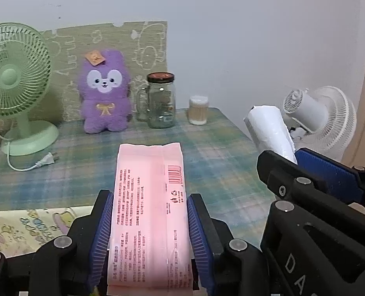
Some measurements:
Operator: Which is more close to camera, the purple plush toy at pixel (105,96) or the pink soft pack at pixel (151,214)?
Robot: the pink soft pack
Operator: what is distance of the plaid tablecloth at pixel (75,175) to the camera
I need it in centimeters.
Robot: 45.6 centimeters
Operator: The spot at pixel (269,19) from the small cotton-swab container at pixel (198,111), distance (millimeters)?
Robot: 429 millimeters
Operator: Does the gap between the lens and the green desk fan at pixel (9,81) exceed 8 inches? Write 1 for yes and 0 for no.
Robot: 1
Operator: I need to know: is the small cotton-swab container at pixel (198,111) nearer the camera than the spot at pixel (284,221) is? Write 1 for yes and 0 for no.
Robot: 0
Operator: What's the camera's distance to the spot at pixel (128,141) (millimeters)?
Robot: 581 millimeters
